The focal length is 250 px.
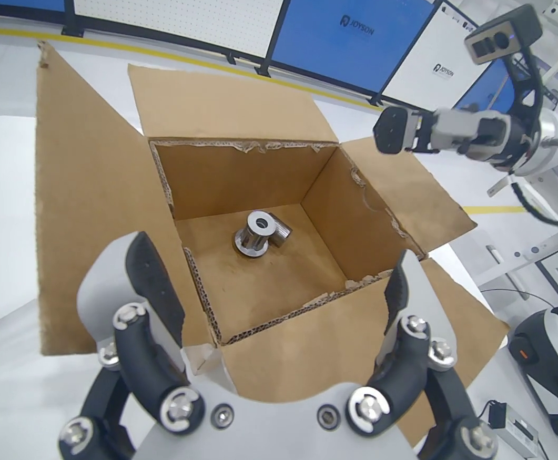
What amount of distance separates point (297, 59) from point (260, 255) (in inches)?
100.21

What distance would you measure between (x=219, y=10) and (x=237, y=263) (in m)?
2.276

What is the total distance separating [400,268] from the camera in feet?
0.358

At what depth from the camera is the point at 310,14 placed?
2080 millimetres

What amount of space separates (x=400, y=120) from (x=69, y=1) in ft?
7.778

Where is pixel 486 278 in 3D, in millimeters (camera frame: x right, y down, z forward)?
(1231, 286, 1448)

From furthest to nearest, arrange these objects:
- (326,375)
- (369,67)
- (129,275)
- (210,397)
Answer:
(369,67) → (326,375) → (129,275) → (210,397)

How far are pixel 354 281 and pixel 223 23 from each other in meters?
2.337

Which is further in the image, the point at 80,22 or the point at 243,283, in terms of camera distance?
the point at 80,22

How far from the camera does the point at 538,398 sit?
125.7cm

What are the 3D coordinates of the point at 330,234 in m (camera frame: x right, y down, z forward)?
(0.097, 0.008, 0.475)

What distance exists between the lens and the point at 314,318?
0.705 feet

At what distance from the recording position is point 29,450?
0.668 ft

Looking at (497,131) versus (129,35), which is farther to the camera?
(129,35)

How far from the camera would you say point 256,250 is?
407 millimetres

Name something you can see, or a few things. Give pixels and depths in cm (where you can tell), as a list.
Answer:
- box (85, 197)
- small cylinder (282, 234): 42.5 cm
- flanged cylinder (252, 232): 37.4 cm

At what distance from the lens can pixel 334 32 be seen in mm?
2247

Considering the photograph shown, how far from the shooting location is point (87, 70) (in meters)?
1.472
